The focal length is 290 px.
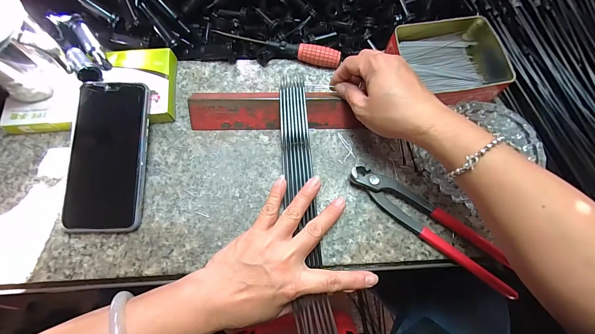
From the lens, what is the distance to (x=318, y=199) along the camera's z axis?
1.046ft

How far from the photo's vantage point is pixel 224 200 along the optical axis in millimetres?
315

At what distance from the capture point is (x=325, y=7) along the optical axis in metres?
0.384

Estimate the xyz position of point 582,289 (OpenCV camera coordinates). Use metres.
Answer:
(0.184, 0.079, 0.189)

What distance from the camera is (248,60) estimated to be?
0.382 meters

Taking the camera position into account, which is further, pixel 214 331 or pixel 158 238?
pixel 158 238

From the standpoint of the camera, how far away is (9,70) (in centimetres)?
28.7

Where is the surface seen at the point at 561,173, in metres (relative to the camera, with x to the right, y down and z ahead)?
(0.290, 0.007, 0.321)

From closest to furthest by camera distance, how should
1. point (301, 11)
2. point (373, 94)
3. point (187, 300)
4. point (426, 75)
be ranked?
point (187, 300)
point (373, 94)
point (426, 75)
point (301, 11)

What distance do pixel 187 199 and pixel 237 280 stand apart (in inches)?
4.21

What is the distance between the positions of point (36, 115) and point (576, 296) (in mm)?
503

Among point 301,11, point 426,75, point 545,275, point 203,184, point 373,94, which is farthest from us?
point 301,11

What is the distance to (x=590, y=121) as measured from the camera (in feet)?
1.056

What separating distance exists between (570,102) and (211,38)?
43.5 centimetres

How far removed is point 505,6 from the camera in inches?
14.18

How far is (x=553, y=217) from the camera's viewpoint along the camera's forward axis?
7.90 inches

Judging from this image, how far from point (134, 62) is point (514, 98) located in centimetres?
45.5

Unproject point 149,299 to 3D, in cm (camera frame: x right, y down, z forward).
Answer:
(-12.4, 11.1, 24.5)

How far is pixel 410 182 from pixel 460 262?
3.70 inches

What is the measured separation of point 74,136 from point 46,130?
0.052 metres

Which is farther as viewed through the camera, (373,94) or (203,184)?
(203,184)

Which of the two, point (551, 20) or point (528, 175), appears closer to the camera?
point (528, 175)

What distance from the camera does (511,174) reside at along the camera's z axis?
0.710 feet
